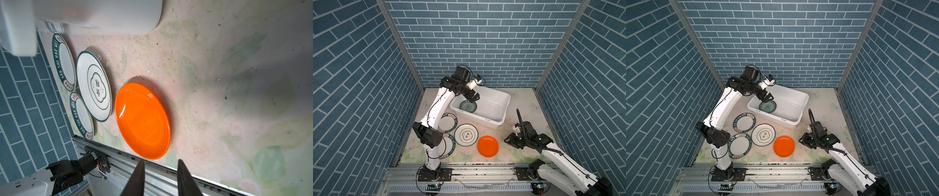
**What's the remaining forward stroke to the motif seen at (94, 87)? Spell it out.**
Twenty-four centimetres

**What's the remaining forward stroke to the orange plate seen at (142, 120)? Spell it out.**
Thirteen centimetres

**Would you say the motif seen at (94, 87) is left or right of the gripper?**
Left

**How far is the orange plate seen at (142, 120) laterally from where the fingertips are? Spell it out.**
Three centimetres to the left

